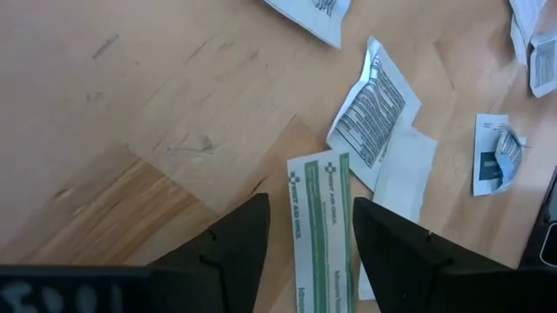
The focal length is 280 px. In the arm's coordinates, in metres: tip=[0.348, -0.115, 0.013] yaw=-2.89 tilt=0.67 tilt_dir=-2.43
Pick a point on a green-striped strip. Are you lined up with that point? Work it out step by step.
Green-striped strip: at (321, 227)
Where the gripper would land, going straight down: (296, 205)
Error right in the picture ~ 0.014 m
Error up in the picture ~ -0.011 m
Picture right, in the arm's axes = (cos(yaw), sin(yaw)) = (cos(-2.89), sin(-2.89)) = (-0.969, -0.249)
Picture up, in the arm's axes = (-sin(yaw), cos(yaw)) = (0.249, -0.969)
Move = error right * picture right + error up * picture up = 0.014 * (-0.969, -0.249) + (-0.011) * (0.249, -0.969) = (-0.016, 0.007) m
Target = tip + move = (0.348, -0.115) + (-0.016, 0.007) = (0.332, -0.108) m
Length of the move = sqrt((-0.016)**2 + 0.007**2) = 0.017 m
Lined up (within 0.02 m)? 0.017 < 0.02, so yes
